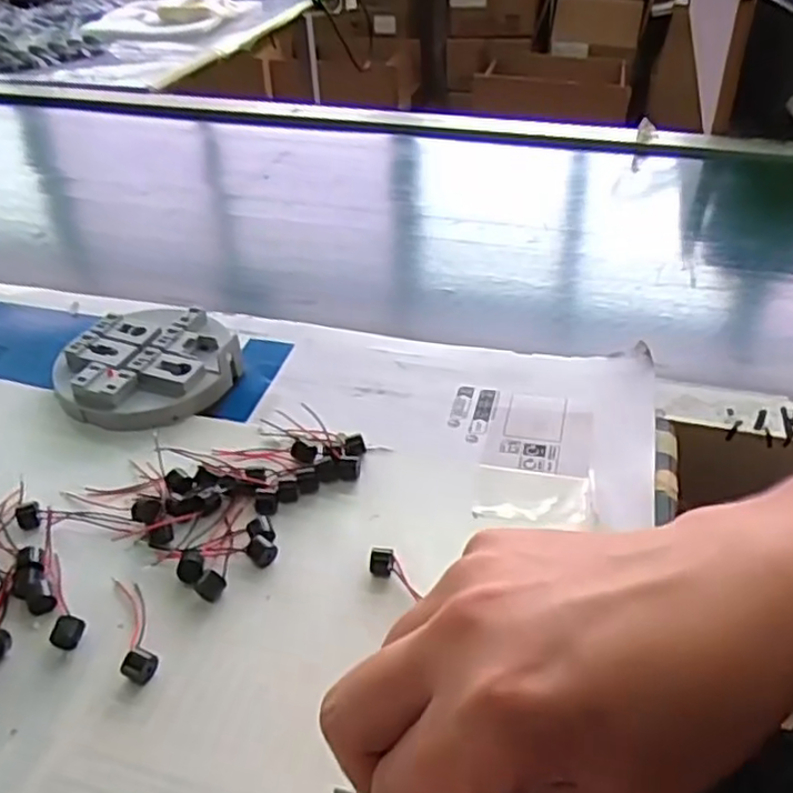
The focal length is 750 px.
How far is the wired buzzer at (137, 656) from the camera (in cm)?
31.8
